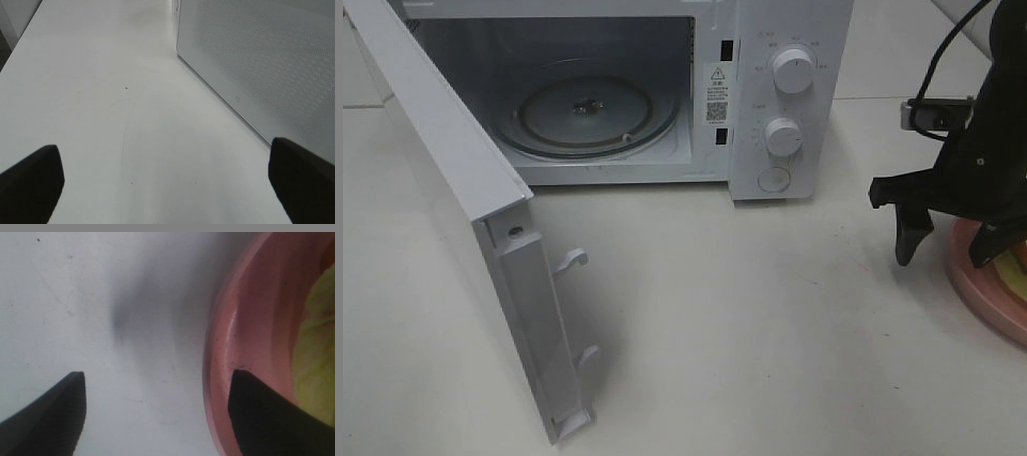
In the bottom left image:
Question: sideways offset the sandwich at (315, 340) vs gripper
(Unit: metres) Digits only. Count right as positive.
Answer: +0.077

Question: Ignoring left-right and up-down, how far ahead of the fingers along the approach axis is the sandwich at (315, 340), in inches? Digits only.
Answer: 0.8

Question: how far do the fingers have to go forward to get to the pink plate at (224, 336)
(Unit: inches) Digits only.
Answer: 1.7

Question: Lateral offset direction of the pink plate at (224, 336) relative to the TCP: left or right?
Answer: right

